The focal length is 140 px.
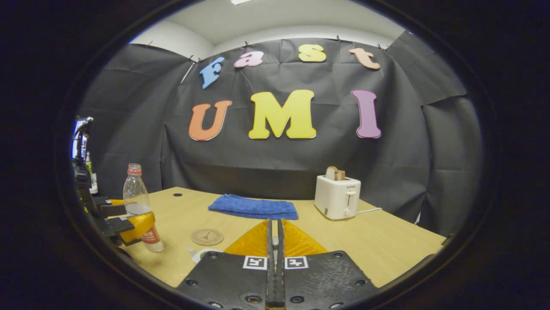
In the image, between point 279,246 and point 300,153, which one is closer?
point 279,246

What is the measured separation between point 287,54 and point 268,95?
0.476 metres

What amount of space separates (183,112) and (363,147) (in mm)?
1163

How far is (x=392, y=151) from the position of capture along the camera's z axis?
0.502 m

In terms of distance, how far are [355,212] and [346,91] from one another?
66.4cm

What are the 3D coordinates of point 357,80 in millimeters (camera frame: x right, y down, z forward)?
(468, -507, 580)

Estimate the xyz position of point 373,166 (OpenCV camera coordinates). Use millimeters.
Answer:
(474, 46, 559)

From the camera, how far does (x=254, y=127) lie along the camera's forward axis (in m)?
0.702

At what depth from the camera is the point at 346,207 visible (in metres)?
0.404

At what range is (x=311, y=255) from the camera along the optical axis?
67 millimetres

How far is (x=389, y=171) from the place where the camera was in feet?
1.682

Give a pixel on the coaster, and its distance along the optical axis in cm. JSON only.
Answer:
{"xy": [206, 236], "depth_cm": 28.8}

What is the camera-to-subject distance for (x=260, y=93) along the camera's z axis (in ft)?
2.373

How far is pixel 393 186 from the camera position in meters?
0.499

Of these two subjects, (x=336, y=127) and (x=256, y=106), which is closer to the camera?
(x=336, y=127)

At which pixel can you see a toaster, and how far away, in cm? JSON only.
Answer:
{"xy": [337, 196], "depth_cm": 41.2}

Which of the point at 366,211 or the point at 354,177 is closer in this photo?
the point at 366,211

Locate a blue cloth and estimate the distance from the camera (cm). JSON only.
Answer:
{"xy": [253, 208], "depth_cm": 49.8}

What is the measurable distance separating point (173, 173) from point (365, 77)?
1.394 metres

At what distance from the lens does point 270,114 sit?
2.272 ft
